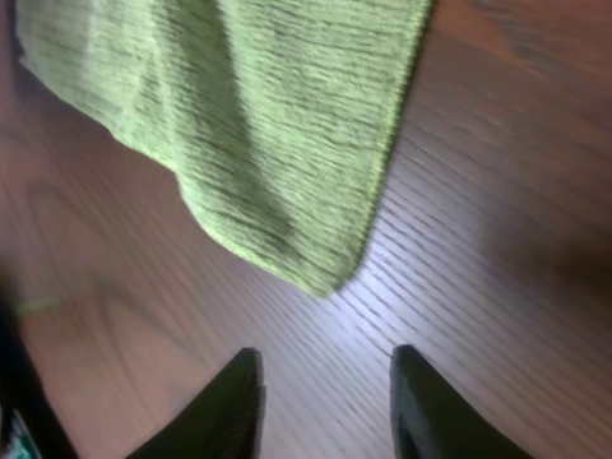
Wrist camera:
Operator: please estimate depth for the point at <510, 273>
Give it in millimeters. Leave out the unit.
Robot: 116
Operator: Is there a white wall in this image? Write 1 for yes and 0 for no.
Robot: 0
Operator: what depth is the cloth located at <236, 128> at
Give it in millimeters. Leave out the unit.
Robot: 172
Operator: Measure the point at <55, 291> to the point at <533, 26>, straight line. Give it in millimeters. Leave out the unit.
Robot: 347
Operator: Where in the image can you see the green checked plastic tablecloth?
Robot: Not found.
